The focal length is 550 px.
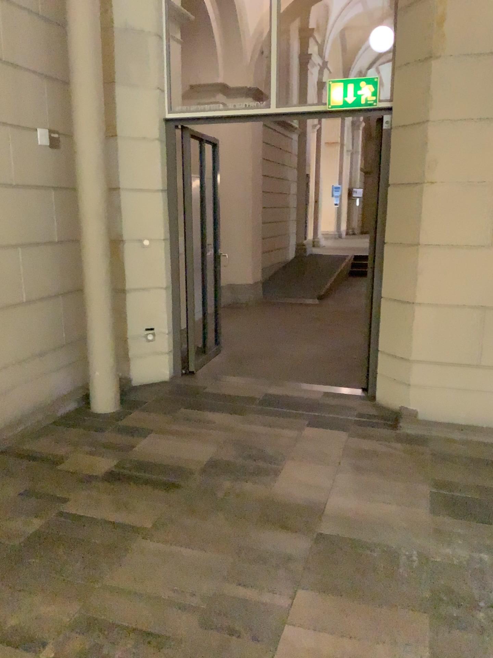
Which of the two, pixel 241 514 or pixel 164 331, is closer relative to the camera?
pixel 241 514

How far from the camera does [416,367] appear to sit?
3.87 metres

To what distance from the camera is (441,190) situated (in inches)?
141

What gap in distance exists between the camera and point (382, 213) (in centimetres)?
402

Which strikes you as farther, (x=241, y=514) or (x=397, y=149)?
(x=397, y=149)

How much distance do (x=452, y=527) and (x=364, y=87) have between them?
305 centimetres

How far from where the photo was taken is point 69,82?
4078mm

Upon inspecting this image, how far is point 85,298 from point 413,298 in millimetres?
2429

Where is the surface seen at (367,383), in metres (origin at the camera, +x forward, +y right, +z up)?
(4.36, 0.95, -0.45)

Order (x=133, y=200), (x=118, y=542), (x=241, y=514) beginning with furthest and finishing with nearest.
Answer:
1. (x=133, y=200)
2. (x=241, y=514)
3. (x=118, y=542)

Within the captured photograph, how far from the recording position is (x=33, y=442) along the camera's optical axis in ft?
11.5

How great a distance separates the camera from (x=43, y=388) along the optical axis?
4.06 meters

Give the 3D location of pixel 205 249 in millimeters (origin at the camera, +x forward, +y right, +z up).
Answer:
(4941, -381, 702)

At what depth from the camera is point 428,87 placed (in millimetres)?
3475

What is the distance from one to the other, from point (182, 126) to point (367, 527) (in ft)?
11.2

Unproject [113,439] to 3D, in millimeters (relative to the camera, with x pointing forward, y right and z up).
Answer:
(3561, -876, -732)

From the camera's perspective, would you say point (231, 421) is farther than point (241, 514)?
Yes

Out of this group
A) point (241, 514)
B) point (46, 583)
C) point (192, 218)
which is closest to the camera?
point (46, 583)

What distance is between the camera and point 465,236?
3.62 metres

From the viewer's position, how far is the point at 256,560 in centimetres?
235

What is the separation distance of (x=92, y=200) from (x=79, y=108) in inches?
23.9

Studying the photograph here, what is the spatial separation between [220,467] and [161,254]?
6.52ft

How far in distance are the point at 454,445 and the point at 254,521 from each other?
155 cm
